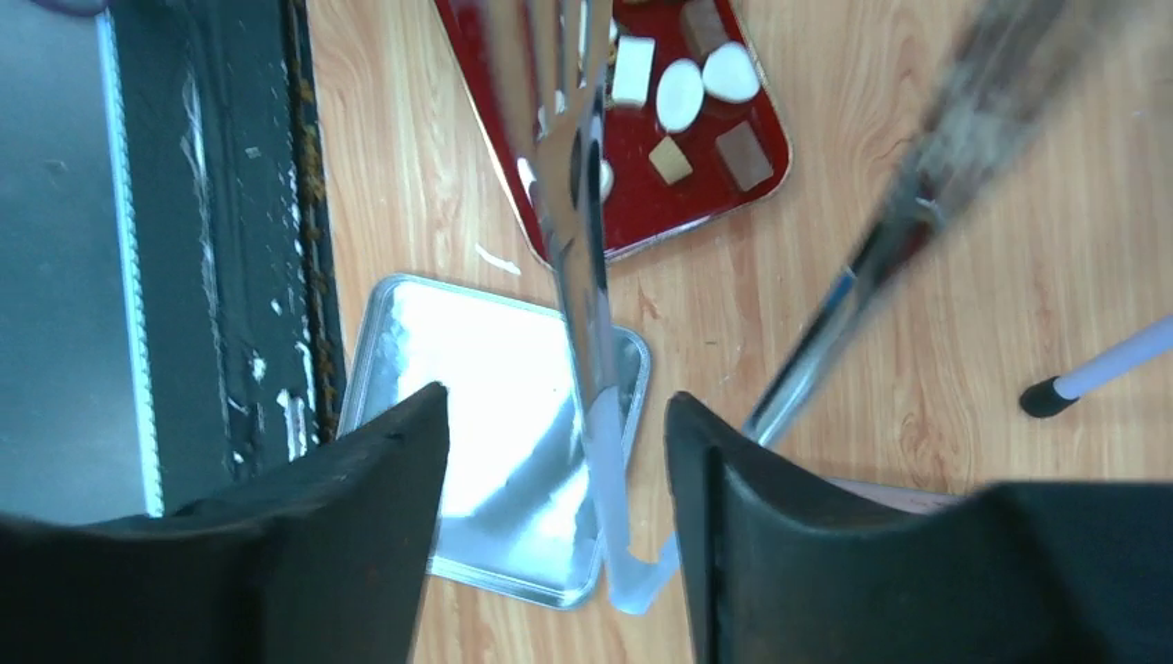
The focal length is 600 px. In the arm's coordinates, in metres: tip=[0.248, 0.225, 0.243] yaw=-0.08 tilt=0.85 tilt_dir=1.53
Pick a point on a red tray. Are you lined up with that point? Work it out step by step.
Red tray: at (653, 210)
Going straight down, the gripper lands at: (592, 345)
Gap right in the image: about 0.038 m
Gap up in the image: about 0.084 m
Image right, in the arm's axes = (cos(yaw), sin(yaw)) = (cos(-0.08), sin(-0.08)) = (0.997, -0.080)
Image up, in the arm's axes = (-sin(yaw), cos(yaw)) = (0.080, 0.997)
Move = gap right * image right + gap up * image up = 0.038 * (0.997, -0.080) + 0.084 * (0.080, 0.997) = (0.045, 0.081) m
Goal = tip + move = (0.248, 0.225) + (0.045, 0.081) = (0.293, 0.306) m
Length of the move = sqrt(0.045^2 + 0.081^2) = 0.093 m
Lined up (within 0.02 m)? 0.093 >= 0.02, so no
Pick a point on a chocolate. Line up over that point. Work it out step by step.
Chocolate: at (743, 155)
Going straight down, the gripper lands at: (592, 345)
Gap right in the image: about 0.090 m
Gap up in the image: about 0.114 m
Image right, in the arm's axes = (cos(yaw), sin(yaw)) = (cos(-0.08), sin(-0.08)) = (0.997, -0.080)
Image up, in the arm's axes = (-sin(yaw), cos(yaw)) = (0.080, 0.997)
Move = gap right * image right + gap up * image up = 0.090 * (0.997, -0.080) + 0.114 * (0.080, 0.997) = (0.099, 0.106) m
Goal = tip + move = (0.248, 0.225) + (0.099, 0.106) = (0.347, 0.331) m
Length of the move = sqrt(0.099^2 + 0.106^2) = 0.145 m
Lined up before moving (within 0.02 m)? 0.145 >= 0.02, so no
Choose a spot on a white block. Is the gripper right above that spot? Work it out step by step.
White block: at (636, 47)
Going straight down, the gripper lands at: (592, 345)
Gap right in the image: about 0.028 m
Gap up in the image: about 0.179 m
Image right, in the arm's axes = (cos(yaw), sin(yaw)) = (cos(-0.08), sin(-0.08)) = (0.997, -0.080)
Image up, in the arm's axes = (-sin(yaw), cos(yaw)) = (0.080, 0.997)
Move = gap right * image right + gap up * image up = 0.028 * (0.997, -0.080) + 0.179 * (0.080, 0.997) = (0.042, 0.176) m
Goal = tip + move = (0.248, 0.225) + (0.042, 0.176) = (0.290, 0.401) m
Length of the move = sqrt(0.042^2 + 0.176^2) = 0.181 m
Lined up (within 0.02 m)? 0.181 >= 0.02, so no
